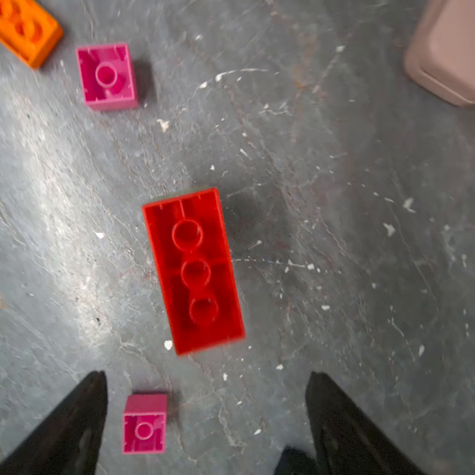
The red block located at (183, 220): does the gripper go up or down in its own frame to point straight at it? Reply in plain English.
In the tool frame, pointing straight at the red block located at (183, 220) requires the gripper to move up.

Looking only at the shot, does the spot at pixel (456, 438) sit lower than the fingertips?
Yes.

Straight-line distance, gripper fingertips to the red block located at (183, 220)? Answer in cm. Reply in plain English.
The distance separating the red block located at (183, 220) from the fingertips is 5.8 centimeters.

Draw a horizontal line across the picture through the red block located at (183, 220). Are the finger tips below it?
Yes.

